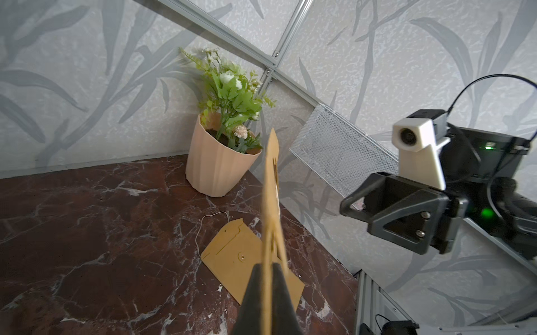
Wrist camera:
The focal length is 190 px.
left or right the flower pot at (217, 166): Left.
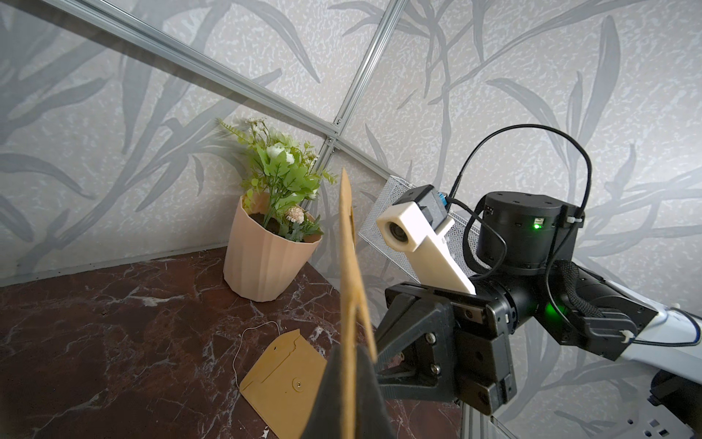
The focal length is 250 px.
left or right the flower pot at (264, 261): Left.
